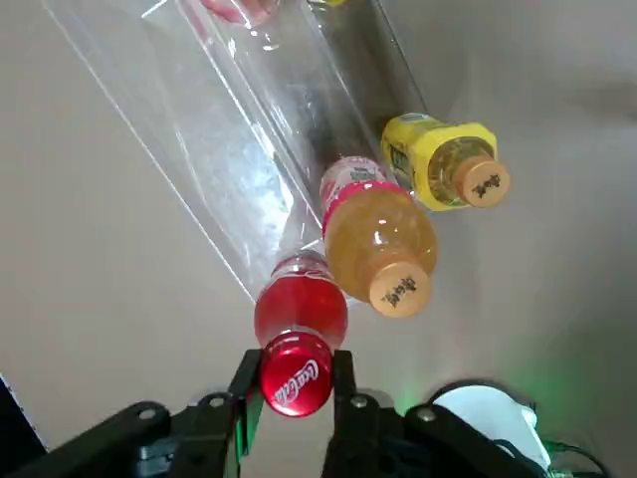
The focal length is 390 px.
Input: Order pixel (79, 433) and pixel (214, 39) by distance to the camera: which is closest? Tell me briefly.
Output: Depth-wise, of pixel (79, 433) and pixel (214, 39), the nearer is pixel (214, 39).
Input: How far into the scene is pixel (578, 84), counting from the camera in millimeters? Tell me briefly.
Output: In camera coordinates, pixel (578, 84) has a depth of 414 mm.
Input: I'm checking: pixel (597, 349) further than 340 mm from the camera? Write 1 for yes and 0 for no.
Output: 1
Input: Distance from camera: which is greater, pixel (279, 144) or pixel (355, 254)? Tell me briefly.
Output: For pixel (279, 144) versus pixel (355, 254), the deeper object is pixel (279, 144).
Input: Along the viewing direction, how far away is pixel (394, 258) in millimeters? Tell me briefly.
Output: From where the picture was taken, pixel (394, 258) is about 180 mm away.
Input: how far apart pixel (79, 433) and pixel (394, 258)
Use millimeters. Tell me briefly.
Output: The actual distance between pixel (79, 433) and pixel (394, 258) is close to 666 mm.
